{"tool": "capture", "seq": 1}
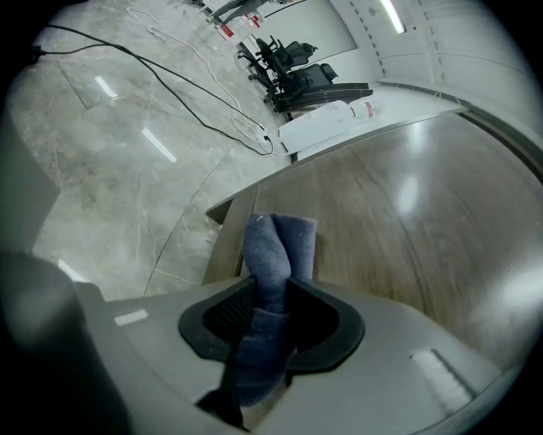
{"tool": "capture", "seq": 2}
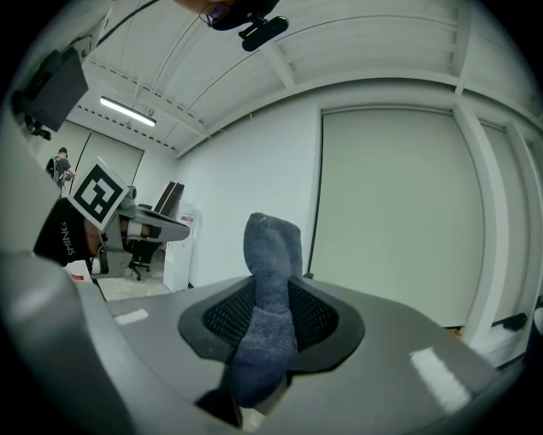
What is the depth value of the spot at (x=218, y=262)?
139.2 centimetres
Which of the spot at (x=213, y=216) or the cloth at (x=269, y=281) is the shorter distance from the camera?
The cloth at (x=269, y=281)
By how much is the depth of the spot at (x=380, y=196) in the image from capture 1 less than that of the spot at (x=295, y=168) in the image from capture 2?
94.0 centimetres
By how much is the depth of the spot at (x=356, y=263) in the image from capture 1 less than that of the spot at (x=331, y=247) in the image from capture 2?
88.2 centimetres
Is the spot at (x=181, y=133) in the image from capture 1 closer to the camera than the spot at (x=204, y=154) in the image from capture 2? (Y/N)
Y
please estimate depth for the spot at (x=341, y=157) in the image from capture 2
99.7 centimetres
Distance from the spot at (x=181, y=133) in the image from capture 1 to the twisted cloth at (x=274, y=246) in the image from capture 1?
49.5 centimetres
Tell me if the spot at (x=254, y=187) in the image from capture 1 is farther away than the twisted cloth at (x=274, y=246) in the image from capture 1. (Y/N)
Y
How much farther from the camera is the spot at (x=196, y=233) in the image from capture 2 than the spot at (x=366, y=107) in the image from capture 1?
87.7 centimetres
